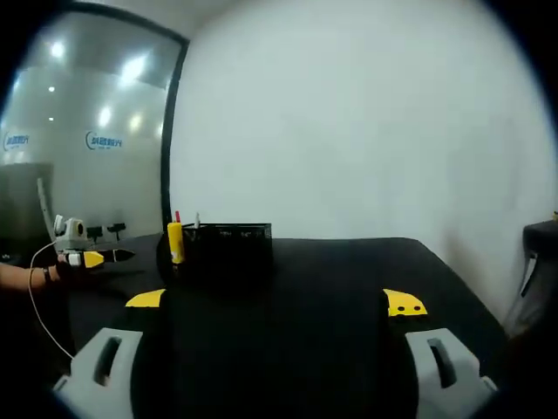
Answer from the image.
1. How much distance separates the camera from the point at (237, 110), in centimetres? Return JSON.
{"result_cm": 74.7}
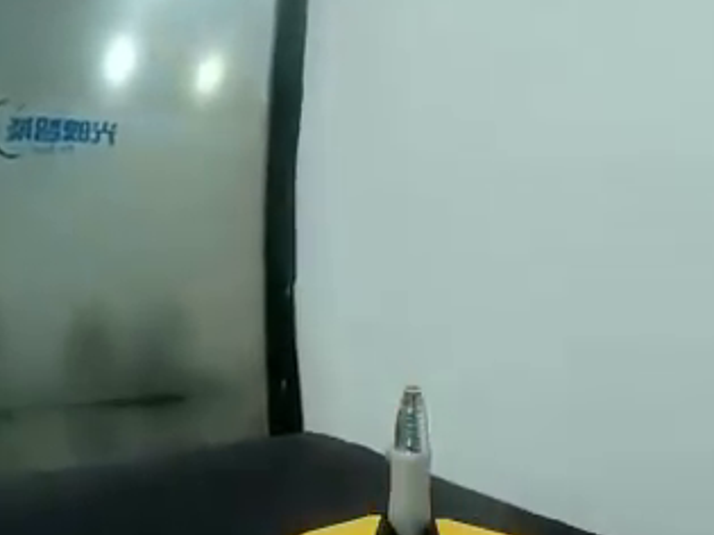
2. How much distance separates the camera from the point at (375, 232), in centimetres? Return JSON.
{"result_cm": 69.0}
